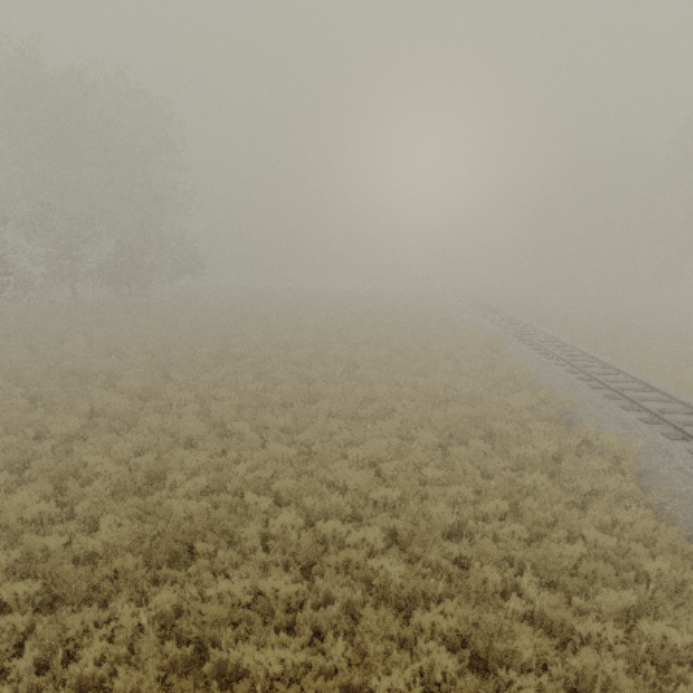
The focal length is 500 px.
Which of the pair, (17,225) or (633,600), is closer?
(633,600)

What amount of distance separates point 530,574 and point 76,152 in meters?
34.9

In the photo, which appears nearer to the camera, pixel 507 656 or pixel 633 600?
pixel 507 656

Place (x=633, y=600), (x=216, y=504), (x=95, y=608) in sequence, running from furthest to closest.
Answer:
(x=216, y=504) → (x=633, y=600) → (x=95, y=608)

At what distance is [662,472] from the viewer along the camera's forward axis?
1103 centimetres

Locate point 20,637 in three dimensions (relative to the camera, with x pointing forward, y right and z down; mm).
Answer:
(5766, -4125, 3693)

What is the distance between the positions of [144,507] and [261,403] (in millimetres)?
6403

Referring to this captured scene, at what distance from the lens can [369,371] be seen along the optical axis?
61.9ft

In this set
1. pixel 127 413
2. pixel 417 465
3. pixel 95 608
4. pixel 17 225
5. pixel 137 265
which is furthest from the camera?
pixel 137 265

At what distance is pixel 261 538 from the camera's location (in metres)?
8.38

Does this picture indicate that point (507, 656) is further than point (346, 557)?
No

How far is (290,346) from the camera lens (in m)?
24.6

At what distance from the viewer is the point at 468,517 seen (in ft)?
30.1

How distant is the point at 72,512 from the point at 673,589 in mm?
10298

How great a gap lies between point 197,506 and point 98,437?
16.4ft

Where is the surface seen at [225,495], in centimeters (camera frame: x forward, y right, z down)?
(926, -235, 291)

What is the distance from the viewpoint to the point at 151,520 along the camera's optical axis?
330 inches

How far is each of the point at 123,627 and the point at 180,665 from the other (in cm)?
103

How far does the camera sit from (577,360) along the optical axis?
22.2 meters

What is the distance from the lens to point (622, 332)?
112ft

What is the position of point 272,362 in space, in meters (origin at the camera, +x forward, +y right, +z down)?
(21.07, -3.20, 0.77)
